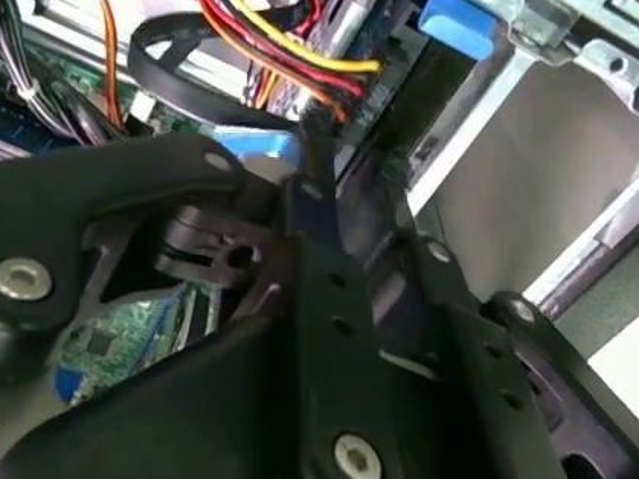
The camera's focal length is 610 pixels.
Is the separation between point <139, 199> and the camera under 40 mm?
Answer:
no
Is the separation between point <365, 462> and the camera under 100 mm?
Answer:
yes
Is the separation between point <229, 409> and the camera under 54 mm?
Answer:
no
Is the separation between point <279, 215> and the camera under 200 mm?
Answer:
yes
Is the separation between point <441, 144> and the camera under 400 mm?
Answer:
yes
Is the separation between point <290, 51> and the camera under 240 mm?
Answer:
yes
